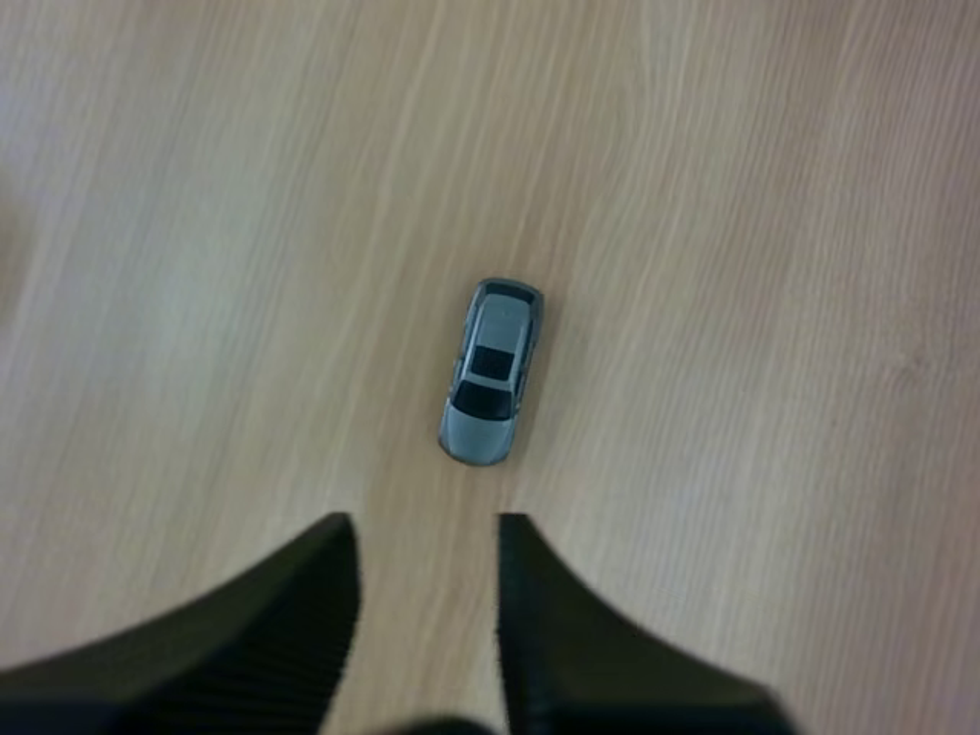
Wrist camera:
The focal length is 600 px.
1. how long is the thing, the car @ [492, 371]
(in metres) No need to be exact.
Approx. 0.07 m.
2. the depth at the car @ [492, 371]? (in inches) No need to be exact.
Approx. 8 in.
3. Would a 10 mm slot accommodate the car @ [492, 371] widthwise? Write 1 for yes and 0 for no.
0
